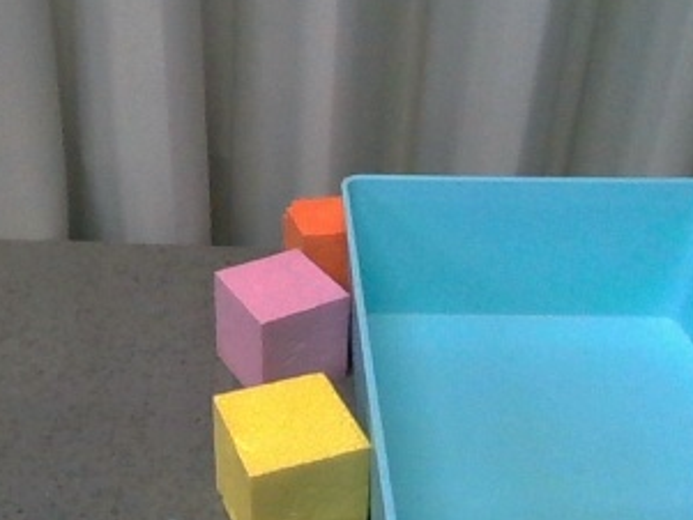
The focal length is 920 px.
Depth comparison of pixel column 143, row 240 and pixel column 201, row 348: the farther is pixel column 143, row 240.
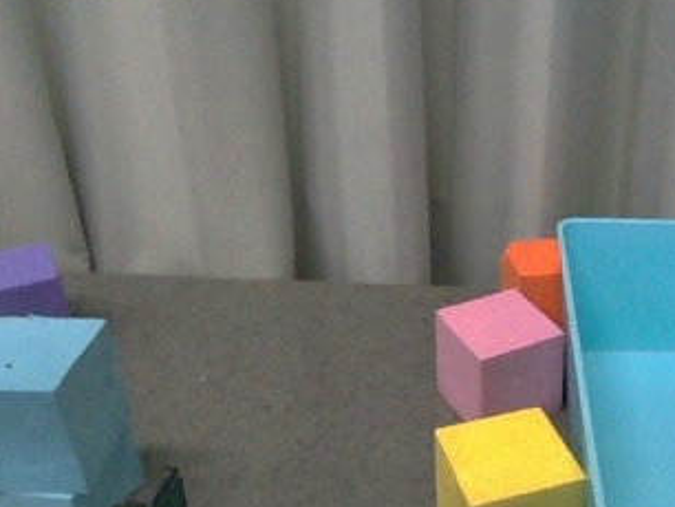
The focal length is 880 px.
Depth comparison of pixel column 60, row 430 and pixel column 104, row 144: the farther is pixel column 104, row 144.
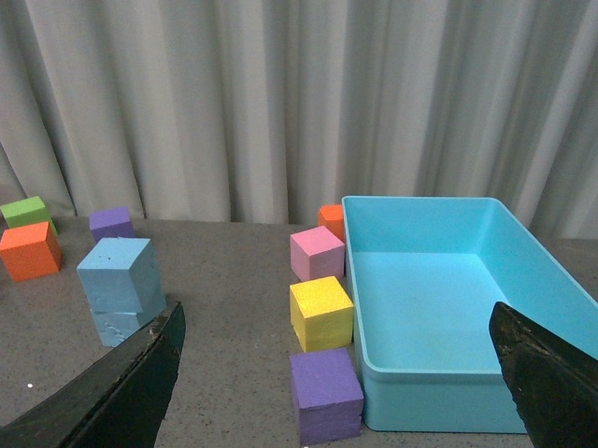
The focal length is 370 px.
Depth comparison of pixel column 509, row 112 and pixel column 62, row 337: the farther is pixel column 509, row 112.
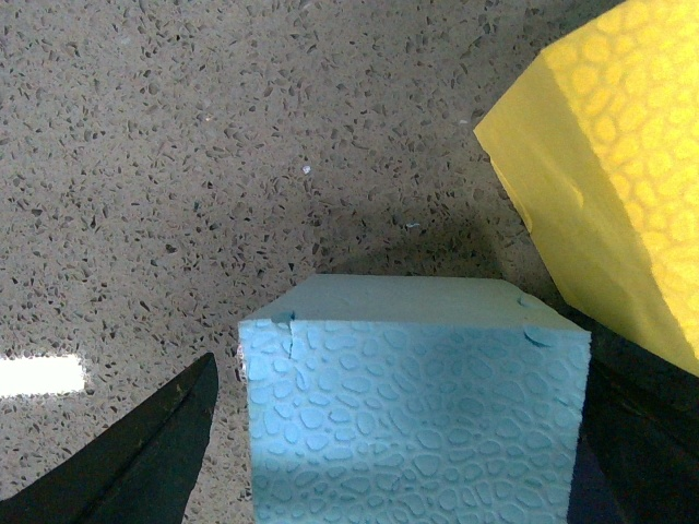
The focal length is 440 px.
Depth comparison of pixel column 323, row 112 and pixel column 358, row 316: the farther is pixel column 323, row 112.
